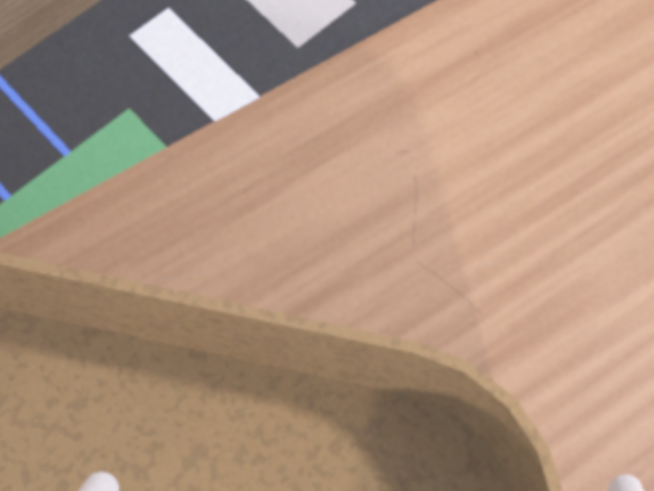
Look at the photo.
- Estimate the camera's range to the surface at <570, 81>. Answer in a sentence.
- That's 280 mm.
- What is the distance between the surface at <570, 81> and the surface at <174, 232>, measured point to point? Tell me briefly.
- Roughly 124 mm.
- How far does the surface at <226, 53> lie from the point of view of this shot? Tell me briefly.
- Approximately 292 mm.
